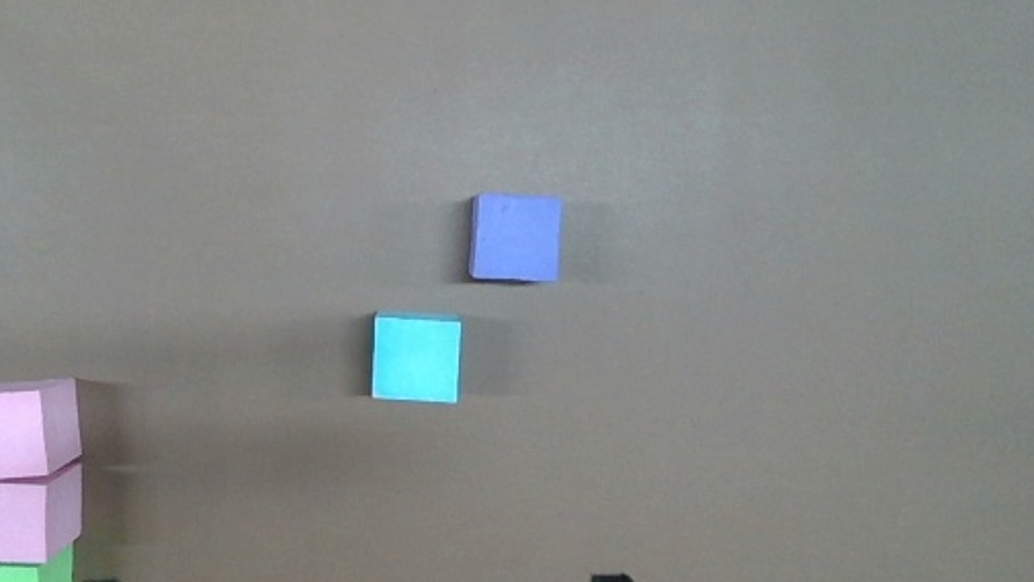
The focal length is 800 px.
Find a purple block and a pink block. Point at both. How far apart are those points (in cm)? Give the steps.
Purple block: pixel (23, 521), depth ≈ 57.1 cm
Pink block: pixel (23, 425), depth ≈ 56.7 cm
Difference across the image ≈ 7.1 cm
Depth difference = 57.1 − 56.7 = 0.4 cm
Distance = √(difference across the image² + depth difference²) = √(7.1² + 0.4²) = 7.1 cm
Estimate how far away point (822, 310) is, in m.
0.616
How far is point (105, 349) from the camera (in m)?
0.624
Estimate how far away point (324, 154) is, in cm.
61.1
